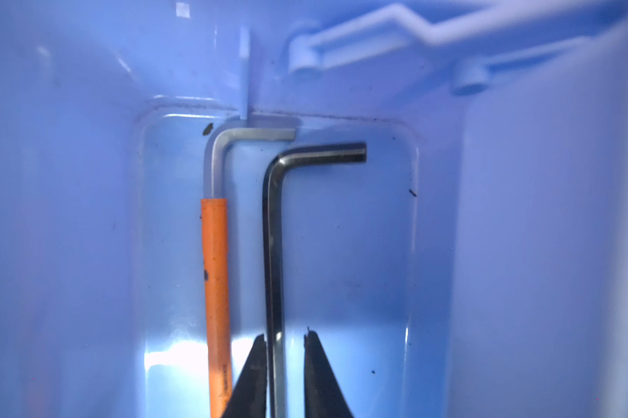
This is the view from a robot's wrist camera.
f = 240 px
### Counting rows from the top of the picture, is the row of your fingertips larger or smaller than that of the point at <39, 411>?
The row number is smaller for the fingertips.

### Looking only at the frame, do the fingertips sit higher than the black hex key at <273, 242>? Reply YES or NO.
NO.

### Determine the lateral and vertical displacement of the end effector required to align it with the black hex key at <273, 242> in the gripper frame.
Move the gripper 0.2 cm left and 2.4 cm up.

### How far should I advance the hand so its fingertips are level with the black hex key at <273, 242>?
It's 3.4 cm.

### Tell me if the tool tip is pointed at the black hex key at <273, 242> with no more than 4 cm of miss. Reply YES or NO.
YES.

